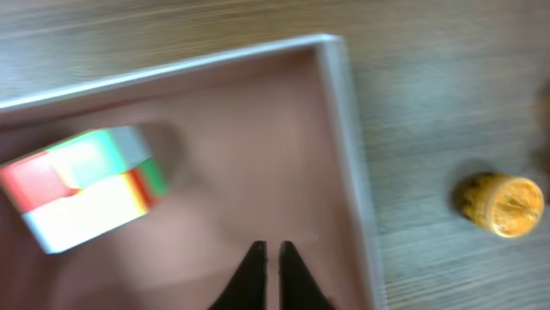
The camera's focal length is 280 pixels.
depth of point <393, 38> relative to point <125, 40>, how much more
Approximately 29 millimeters.
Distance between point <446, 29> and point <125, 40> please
Approximately 232 millimeters.
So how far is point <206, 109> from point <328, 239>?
Approximately 139 millimeters.
